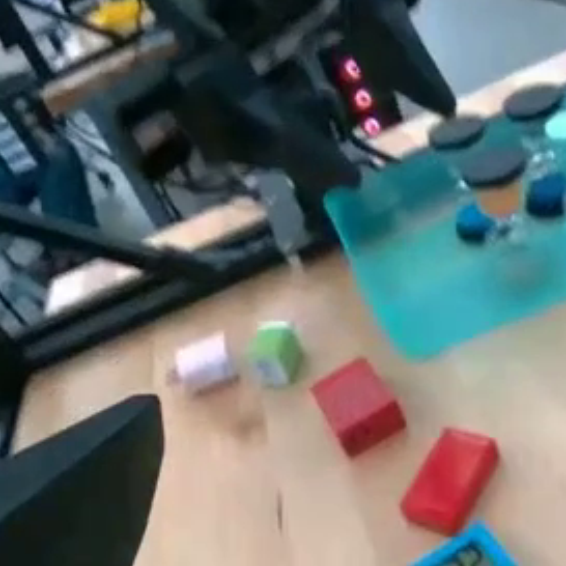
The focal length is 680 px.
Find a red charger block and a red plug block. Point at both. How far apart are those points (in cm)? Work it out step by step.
Red charger block: at (457, 467), depth ≈ 39.5 cm
Red plug block: at (361, 407), depth ≈ 44.5 cm
Offset in the image plane ≈ 6.1 cm
Depth offset = 44.5 − 39.5 = 5.0 cm
Straight-line distance = √(offset in the image plane² + depth offset²) = √(6.1² + 5.0²) = 7.9 cm
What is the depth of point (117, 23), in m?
1.883
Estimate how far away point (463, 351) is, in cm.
49.1
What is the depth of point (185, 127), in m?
0.295
